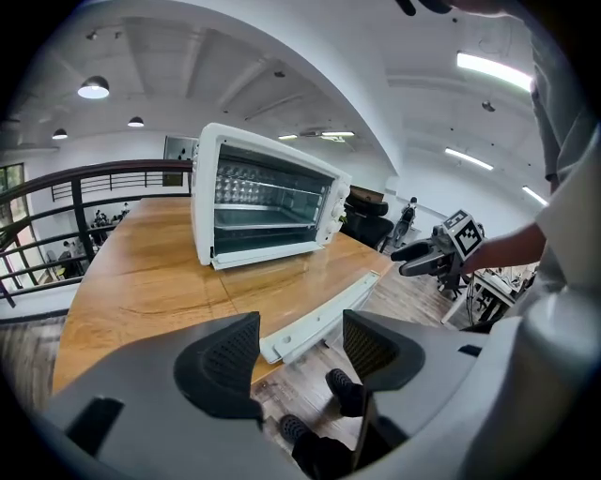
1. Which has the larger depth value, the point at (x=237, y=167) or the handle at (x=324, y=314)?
point at (x=237, y=167)
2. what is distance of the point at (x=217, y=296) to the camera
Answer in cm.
22.1
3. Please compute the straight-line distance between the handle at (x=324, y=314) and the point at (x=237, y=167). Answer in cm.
45.8
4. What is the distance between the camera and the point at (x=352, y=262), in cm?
48.1
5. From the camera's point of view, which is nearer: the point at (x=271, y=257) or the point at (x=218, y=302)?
point at (x=218, y=302)
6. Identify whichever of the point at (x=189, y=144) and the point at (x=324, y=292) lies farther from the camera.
point at (x=189, y=144)
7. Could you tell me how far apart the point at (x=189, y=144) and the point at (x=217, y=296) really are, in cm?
645.3
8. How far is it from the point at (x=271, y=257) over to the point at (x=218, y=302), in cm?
16.1
